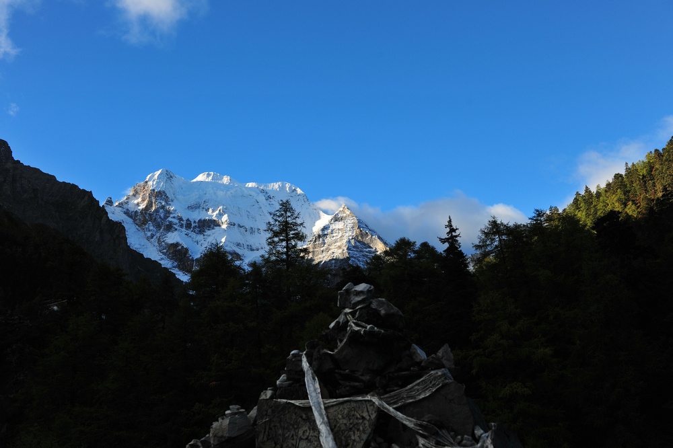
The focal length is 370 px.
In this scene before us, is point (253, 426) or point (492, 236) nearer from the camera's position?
point (253, 426)

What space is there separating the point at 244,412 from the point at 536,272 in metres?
22.7

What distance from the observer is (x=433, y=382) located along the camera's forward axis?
24.7ft

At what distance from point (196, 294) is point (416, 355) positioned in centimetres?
2180

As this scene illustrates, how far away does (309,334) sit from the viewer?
1984cm

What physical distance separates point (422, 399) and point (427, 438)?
0.81 meters

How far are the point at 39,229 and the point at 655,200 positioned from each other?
106 meters

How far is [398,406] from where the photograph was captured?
7.36 meters

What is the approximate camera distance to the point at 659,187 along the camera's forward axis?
74.5 m

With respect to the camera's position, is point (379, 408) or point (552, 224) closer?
point (379, 408)

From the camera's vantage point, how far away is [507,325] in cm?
1861

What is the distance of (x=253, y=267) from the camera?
89.7ft

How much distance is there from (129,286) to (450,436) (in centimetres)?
3037

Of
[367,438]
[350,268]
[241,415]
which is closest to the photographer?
[367,438]

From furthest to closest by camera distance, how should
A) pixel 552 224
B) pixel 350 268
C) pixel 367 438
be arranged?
pixel 552 224, pixel 350 268, pixel 367 438

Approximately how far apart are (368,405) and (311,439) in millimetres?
1389

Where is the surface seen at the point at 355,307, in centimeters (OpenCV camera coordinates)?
(45, 204, 897)

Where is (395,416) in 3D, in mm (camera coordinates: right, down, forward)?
(1120, 3666, 7012)

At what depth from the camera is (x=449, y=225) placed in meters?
30.5

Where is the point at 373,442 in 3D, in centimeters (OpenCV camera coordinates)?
(72, 420, 707)

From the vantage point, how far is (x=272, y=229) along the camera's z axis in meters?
31.0

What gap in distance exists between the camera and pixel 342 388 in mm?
8156

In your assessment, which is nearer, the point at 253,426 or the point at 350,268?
the point at 253,426
